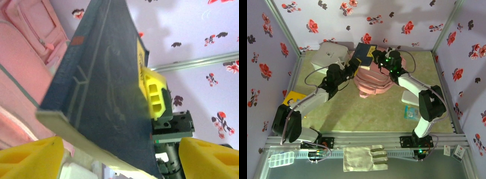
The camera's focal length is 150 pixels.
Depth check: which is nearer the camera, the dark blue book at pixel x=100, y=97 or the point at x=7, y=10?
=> dark blue book at pixel x=100, y=97
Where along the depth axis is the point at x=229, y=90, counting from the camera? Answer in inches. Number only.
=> 26.7
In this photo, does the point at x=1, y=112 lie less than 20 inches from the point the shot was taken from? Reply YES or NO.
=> YES.
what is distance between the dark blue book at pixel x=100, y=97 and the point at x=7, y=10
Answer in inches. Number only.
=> 11.8
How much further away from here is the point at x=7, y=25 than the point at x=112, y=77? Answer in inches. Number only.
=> 6.1
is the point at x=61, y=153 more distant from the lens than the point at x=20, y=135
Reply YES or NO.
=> NO.
